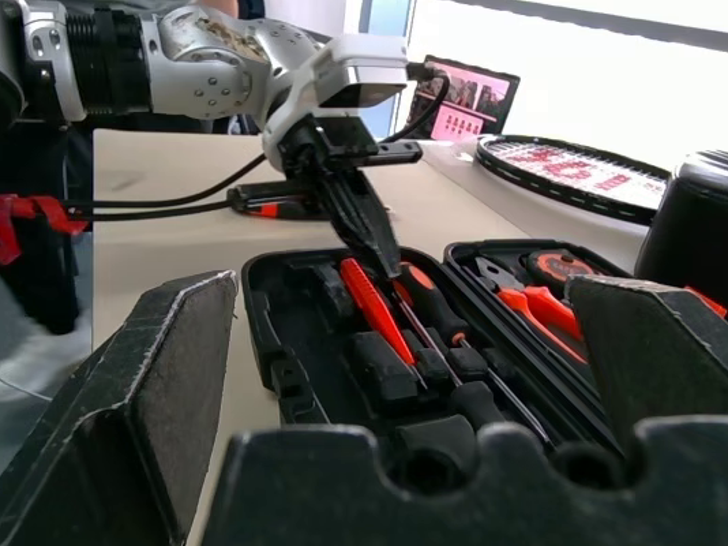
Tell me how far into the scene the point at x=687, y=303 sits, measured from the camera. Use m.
0.074 m
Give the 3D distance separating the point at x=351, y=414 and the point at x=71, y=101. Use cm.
22.4 cm
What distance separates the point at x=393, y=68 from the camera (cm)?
28.2 cm
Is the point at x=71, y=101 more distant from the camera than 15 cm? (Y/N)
Y
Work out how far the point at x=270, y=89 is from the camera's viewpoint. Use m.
0.330 m
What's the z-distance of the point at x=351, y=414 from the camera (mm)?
265 mm
